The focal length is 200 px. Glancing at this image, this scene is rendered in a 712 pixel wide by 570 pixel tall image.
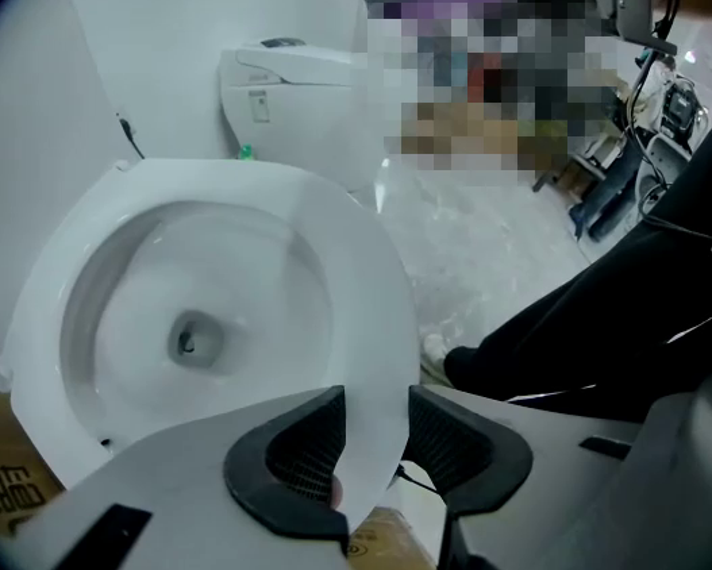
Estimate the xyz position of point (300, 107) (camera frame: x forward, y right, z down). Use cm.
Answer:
(44.7, -15.9, -48.5)

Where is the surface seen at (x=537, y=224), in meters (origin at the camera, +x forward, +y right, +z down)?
(0.798, 0.920, -0.312)

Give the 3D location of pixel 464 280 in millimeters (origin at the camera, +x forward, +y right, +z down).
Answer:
(602, 346, -15)

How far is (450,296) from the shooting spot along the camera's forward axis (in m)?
0.571

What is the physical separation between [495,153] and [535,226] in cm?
78.4

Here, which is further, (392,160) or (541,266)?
(392,160)

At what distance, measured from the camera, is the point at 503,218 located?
30.59 inches

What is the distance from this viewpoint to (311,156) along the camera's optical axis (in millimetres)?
578

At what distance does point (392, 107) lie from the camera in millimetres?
467

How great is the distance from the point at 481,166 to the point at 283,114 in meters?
1.113

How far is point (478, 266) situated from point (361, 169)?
53.0cm

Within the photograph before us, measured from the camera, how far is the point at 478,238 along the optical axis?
0.696 meters

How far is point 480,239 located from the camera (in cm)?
69.3

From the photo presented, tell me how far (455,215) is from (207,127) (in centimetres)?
97.3

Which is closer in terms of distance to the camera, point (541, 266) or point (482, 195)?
point (541, 266)

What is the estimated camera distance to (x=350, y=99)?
1.399 ft

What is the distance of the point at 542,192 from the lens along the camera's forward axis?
38.62 inches

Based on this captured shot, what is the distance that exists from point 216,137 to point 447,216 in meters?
0.923

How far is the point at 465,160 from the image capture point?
3.280ft

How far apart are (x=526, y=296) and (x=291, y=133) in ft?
3.122
